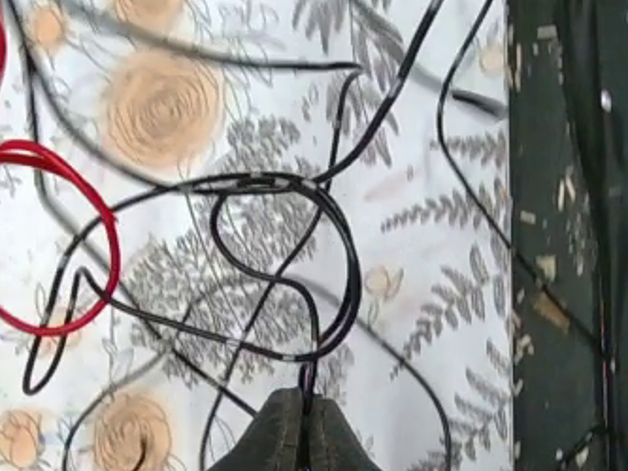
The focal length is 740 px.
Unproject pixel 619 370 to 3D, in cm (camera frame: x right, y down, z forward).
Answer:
(8.5, 3.7, 20.2)

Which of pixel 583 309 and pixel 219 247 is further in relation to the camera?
pixel 219 247

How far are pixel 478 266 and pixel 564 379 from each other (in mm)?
40

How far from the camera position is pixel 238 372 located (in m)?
0.221

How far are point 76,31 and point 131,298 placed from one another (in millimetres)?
94

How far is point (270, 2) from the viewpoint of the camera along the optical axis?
243 millimetres

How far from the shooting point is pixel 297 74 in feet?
0.774

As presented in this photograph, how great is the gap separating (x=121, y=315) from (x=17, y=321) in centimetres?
3.7

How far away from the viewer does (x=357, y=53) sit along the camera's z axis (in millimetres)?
233

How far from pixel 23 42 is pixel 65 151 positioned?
0.142 feet

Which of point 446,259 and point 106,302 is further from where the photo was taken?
point 106,302

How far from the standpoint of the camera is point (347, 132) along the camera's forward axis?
0.229m

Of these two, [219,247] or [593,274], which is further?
[219,247]

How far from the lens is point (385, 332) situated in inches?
8.41

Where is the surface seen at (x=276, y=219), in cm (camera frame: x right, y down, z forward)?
(-1.1, -0.4, 22.8)

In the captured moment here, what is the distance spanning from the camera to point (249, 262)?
0.227 m

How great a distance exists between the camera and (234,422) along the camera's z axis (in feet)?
0.714

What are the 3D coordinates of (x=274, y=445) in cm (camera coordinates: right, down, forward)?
(-0.6, 3.1, 10.8)

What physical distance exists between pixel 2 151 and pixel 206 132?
73 millimetres

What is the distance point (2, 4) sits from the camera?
0.872 feet

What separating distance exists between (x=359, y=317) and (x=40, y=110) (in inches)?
5.10
